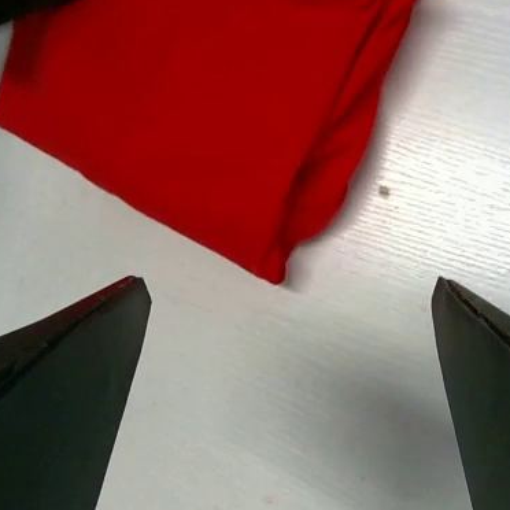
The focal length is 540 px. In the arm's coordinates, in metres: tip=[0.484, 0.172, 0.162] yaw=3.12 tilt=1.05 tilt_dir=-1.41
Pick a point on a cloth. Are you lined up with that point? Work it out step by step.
Cloth: pixel (209, 81)
Spot straight below the gripper: (384, 300)
Error right in the picture ~ -0.094 m
Error up in the picture ~ 0.123 m
Picture right, in the arm's axes = (cos(yaw), sin(yaw)) = (cos(3.12), sin(3.12)) = (-1.000, 0.022)
Picture up, in the arm's axes = (-sin(yaw), cos(yaw)) = (-0.022, -1.000)
Move = error right * picture right + error up * picture up = -0.094 * (-1.000, 0.022) + 0.123 * (-0.022, -1.000) = (0.091, -0.125) m
Goal = tip + move = (0.484, 0.172) + (0.091, -0.125) = (0.575, 0.047) m
Distance to move = sqrt(0.091**2 + (-0.125)**2) = 0.155 m
Lined up (within 0.02 m)? 0.155 >= 0.02, so no
